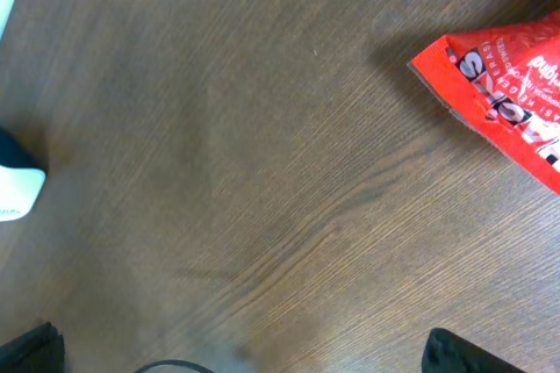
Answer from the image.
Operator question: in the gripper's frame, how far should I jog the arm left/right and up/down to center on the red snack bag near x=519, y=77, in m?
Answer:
Right by 0.154 meters, then up by 0.051 meters
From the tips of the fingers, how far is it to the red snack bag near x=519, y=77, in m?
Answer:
Around 0.221 meters
